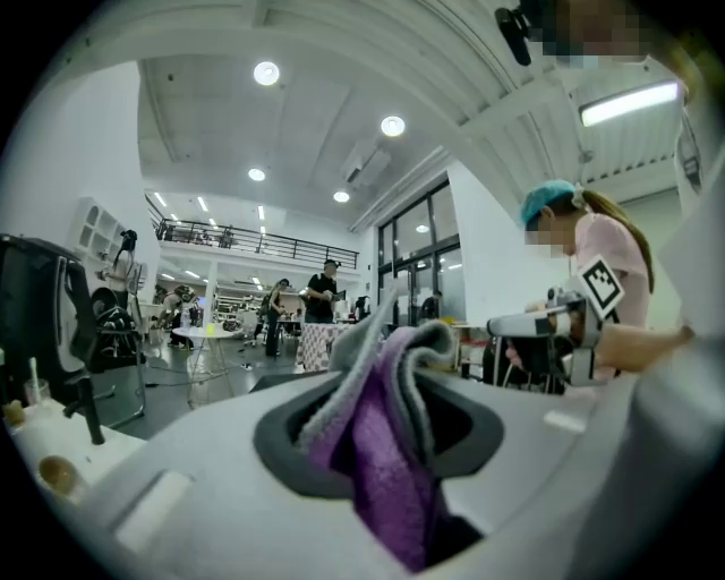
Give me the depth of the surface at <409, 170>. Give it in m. Around 4.464 meters.
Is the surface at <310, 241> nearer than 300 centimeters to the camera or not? No.
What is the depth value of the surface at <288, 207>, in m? Around 5.894 meters.
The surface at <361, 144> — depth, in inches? Around 149.8 inches.
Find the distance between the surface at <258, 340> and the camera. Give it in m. Around 4.178 meters.
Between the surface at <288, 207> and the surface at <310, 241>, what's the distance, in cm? Around 160.8 centimeters.
